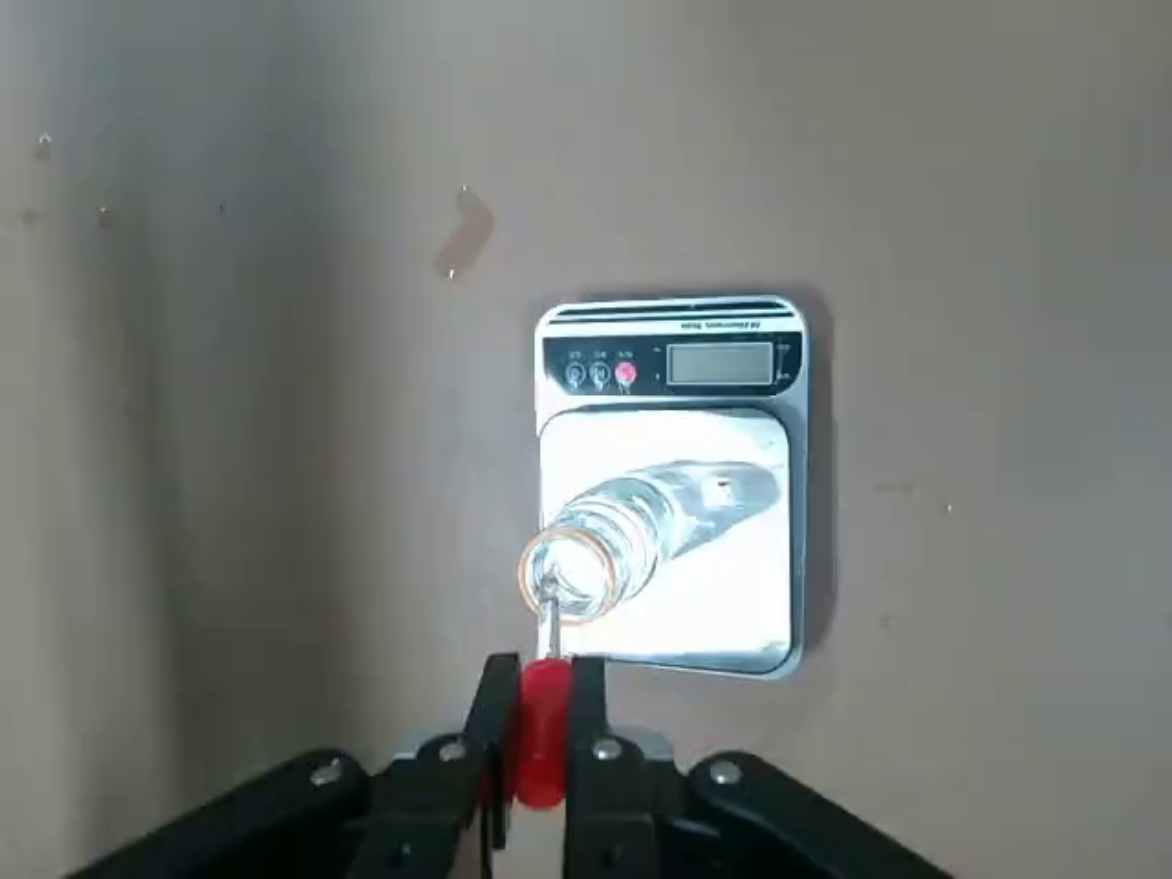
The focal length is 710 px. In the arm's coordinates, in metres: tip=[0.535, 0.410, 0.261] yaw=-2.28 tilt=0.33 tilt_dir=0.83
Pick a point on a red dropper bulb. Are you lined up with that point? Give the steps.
Red dropper bulb: pixel (544, 733)
Going straight down, the gripper lands at: (713, 502)
Gap right in the image ≈ 0.007 m (as if seen from straight overhead; perspective puts the point's pixel left of the landing spot)
Gap up in the image ≈ 0.002 m
Image right, in the arm's axes = (cos(yaw), sin(yaw)) = (cos(-2.28), sin(-2.28)) = (-0.651, -0.759)
Image up, in the arm's axes = (-sin(yaw), cos(yaw)) = (0.759, -0.651)
Move = gap right * image right + gap up * image up = 0.007 * (-0.651, -0.759) + 0.002 * (0.759, -0.651) = (-0.003, -0.007) m
Target = tip + move = (0.535, 0.410) + (-0.003, -0.007) = (0.532, 0.403) m
Length of the move = sqrt((-0.003)^2 + (-0.007)^2) = 0.008 m
Lined up (within 0.02 m)? 0.008 < 0.02, so yes
